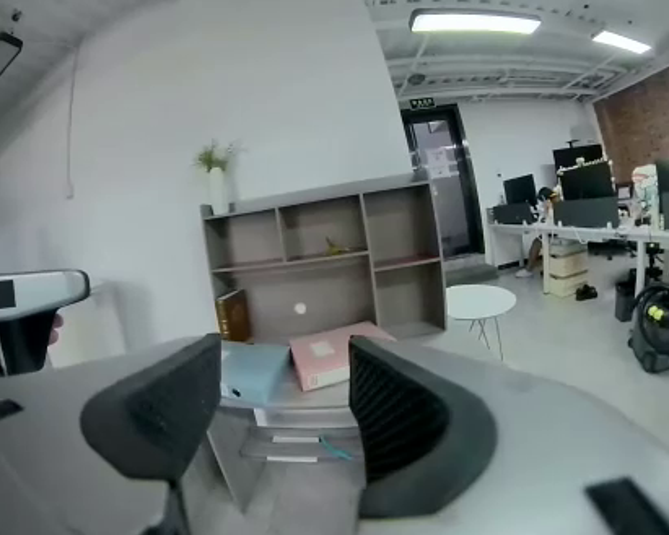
From the viewpoint of this shot, is the surface at (461, 267) under 150cm away?
A. No
B. Yes
A. No
From the viewpoint of this shot, is the round white table at pixel (479, 300) under 70cm away?
A. No
B. Yes
A. No
From the viewpoint of this shot, is the pink folder at pixel (329, 355) under 30cm away?
A. Yes
B. No
B. No
From the viewpoint of this shot, is the blue folder at pixel (251, 371) under 90cm away?
A. Yes
B. No
A. Yes
